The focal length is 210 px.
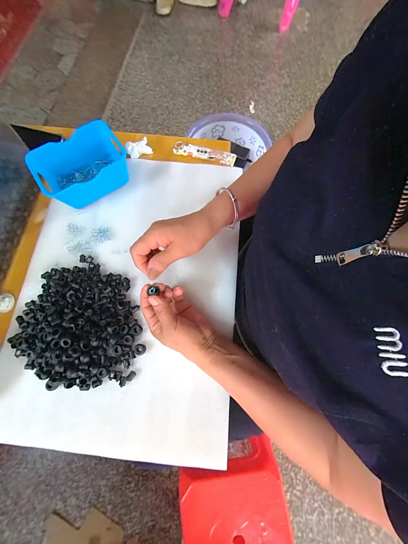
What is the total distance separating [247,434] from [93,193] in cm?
52.3

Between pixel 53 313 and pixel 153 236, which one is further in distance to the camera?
pixel 53 313

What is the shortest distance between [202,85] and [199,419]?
1565mm

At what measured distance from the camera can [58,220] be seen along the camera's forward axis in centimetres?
39.2

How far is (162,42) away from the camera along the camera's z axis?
1.218 metres

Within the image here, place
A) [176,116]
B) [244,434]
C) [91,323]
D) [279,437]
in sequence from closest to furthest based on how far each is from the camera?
[279,437] → [91,323] → [244,434] → [176,116]

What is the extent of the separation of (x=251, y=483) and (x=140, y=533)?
0.548 meters

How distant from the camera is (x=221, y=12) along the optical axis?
1240 mm

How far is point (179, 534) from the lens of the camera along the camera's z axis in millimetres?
681

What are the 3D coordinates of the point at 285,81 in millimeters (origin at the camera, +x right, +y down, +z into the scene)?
(469, -1102, 1190)

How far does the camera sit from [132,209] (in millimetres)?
403

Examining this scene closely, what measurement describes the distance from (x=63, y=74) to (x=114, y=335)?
5.207ft

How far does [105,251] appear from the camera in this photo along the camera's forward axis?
376 millimetres

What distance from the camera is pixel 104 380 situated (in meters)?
0.318

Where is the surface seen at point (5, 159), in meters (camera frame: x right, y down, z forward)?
(-0.349, -0.198, 0.362)

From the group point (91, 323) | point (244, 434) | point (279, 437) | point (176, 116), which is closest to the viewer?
point (279, 437)

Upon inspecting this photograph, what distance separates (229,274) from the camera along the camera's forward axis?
37.1cm

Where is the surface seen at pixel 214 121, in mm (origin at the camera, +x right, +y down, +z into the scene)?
(36, -518, 710)

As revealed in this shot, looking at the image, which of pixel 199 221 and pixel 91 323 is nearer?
pixel 199 221

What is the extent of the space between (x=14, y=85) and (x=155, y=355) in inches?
64.83

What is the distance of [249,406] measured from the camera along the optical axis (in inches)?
10.92

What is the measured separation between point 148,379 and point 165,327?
0.338 ft
